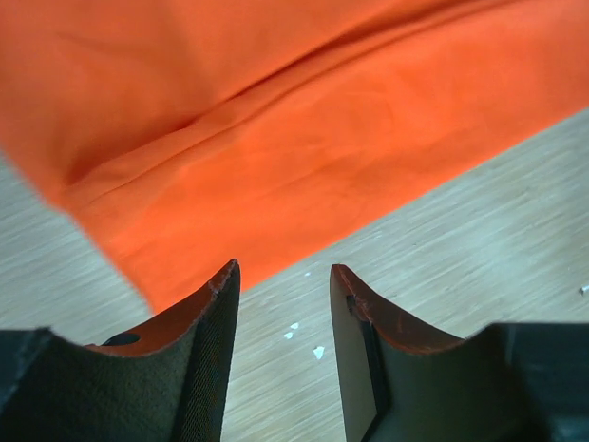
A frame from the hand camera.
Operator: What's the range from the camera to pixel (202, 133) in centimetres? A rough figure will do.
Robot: 21cm
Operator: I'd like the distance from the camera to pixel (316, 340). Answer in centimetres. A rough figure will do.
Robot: 33cm
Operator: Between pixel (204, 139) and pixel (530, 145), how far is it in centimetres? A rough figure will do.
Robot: 26cm
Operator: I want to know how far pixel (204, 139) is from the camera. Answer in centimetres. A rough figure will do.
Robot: 22cm
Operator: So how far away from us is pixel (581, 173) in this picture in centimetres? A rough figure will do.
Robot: 34cm
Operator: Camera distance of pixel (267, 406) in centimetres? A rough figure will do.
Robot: 34cm
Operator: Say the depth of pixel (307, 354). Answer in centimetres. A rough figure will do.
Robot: 33cm
